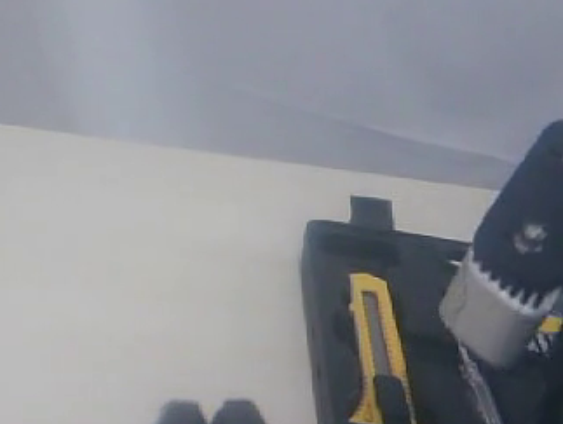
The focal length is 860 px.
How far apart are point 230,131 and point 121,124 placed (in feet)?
0.43

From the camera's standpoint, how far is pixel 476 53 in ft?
3.45

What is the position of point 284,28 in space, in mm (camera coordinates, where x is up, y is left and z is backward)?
(208, -3, -993)

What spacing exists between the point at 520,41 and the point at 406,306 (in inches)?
25.07

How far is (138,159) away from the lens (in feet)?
2.08

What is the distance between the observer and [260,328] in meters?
0.48

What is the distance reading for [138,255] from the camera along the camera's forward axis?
0.52 metres

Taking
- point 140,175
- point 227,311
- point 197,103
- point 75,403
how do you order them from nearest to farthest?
1. point 75,403
2. point 227,311
3. point 140,175
4. point 197,103

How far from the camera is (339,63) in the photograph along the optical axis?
102.5cm

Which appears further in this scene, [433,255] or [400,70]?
[400,70]

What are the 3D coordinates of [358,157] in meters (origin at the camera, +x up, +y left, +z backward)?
(0.066, -0.093, -1.062)

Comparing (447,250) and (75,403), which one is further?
(447,250)

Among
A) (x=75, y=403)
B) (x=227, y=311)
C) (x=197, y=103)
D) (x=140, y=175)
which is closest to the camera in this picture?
(x=75, y=403)

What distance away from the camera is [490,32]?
3.427 feet

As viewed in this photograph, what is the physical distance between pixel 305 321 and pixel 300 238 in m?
0.10

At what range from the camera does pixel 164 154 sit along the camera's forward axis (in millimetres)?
650

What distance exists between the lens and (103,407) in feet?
1.30

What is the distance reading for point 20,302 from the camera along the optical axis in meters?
0.45

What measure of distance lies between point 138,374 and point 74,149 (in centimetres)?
25.4

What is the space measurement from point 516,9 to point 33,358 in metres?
0.80

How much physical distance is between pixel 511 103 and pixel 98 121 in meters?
0.50

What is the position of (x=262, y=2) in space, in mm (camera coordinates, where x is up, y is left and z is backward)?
(233, 22, -973)

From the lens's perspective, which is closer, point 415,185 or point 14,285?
point 14,285
